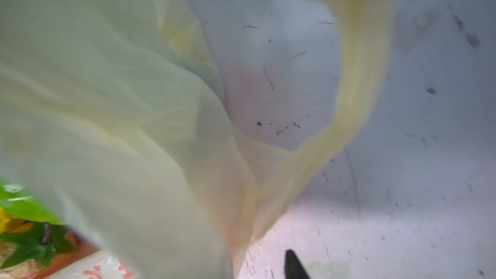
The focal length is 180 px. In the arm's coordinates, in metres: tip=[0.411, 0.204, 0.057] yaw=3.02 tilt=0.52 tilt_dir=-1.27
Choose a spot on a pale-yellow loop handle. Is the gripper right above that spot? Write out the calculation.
Pale-yellow loop handle: at (359, 83)
Going straight down, the gripper lands at: (265, 229)
Error right in the image ≈ 0.061 m
Error up in the image ≈ 0.094 m
Image right, in the arm's axes = (cos(yaw), sin(yaw)) = (cos(3.02), sin(3.02)) = (-0.993, 0.121)
Image up, in the arm's axes = (-sin(yaw), cos(yaw)) = (-0.121, -0.993)
Move = error right × image right + error up × image up = 0.061 × (-0.993, 0.121) + 0.094 × (-0.121, -0.993) = (-0.072, -0.086) m
Target = tip + move = (0.411, 0.204) + (-0.072, -0.086) = (0.339, 0.118) m
Length of the move = √((-0.072)² + (-0.086)²) = 0.112 m
Lined up (within 0.02 m)? 0.112 ≥ 0.02, so no
